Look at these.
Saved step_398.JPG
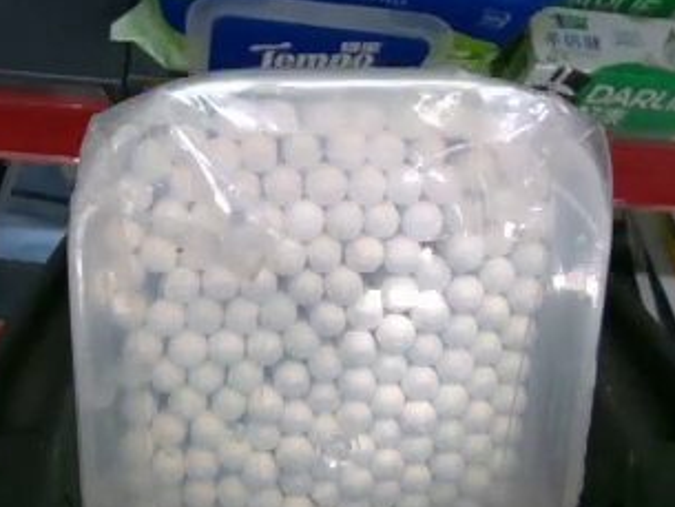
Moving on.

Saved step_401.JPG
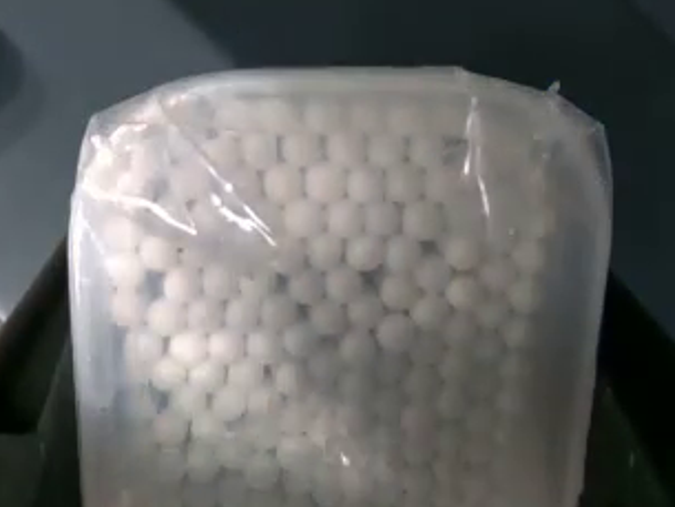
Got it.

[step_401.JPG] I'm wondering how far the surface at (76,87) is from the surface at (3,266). about 75 mm
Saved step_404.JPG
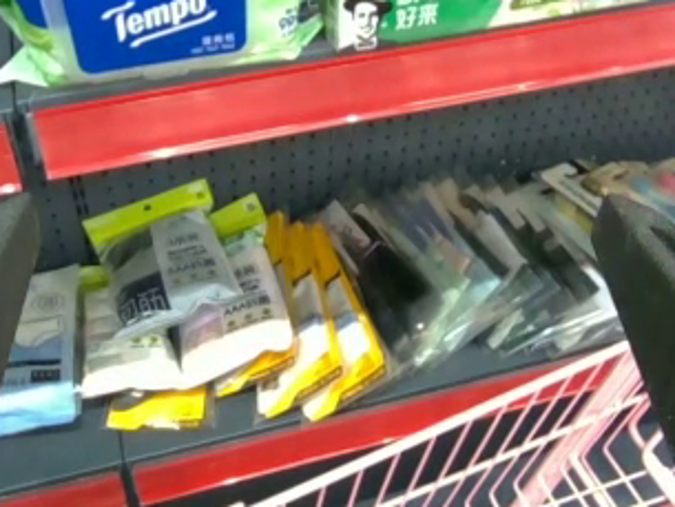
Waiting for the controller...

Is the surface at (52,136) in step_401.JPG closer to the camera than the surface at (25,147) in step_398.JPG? yes
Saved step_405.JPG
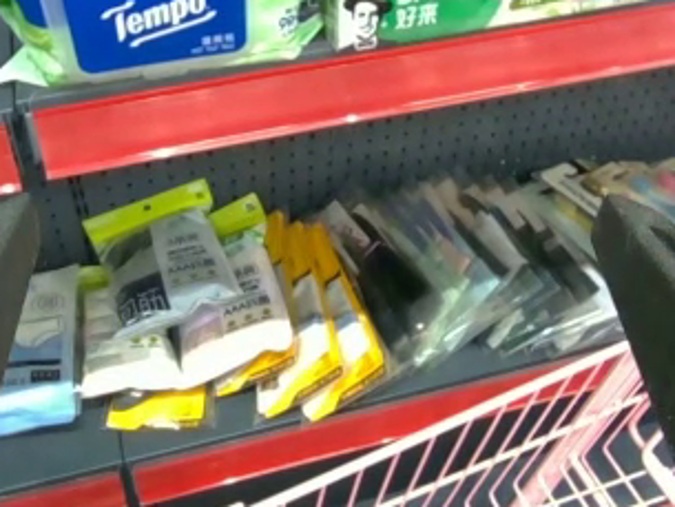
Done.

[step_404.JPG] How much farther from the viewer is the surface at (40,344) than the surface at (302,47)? about 283 mm
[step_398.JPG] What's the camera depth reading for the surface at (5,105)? about 345 mm
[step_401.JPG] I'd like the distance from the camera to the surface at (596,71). about 318 mm
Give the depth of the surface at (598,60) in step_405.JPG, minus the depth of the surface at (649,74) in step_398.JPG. 135 mm
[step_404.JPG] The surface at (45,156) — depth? about 402 mm
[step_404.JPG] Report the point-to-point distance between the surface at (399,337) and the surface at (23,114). about 473 mm
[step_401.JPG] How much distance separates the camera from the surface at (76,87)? about 272 mm
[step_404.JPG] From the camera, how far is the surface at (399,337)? about 767 mm
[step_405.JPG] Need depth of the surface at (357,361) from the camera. about 723 mm
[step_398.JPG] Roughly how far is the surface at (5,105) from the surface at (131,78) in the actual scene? about 64 mm
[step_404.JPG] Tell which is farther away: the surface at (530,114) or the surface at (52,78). the surface at (530,114)
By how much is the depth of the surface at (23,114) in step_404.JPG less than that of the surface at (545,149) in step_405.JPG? 620 mm
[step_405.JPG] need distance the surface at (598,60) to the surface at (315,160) about 434 mm
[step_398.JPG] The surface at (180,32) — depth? about 316 mm
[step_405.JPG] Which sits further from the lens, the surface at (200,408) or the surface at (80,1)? the surface at (200,408)
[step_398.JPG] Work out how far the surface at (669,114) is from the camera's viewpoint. about 393 mm
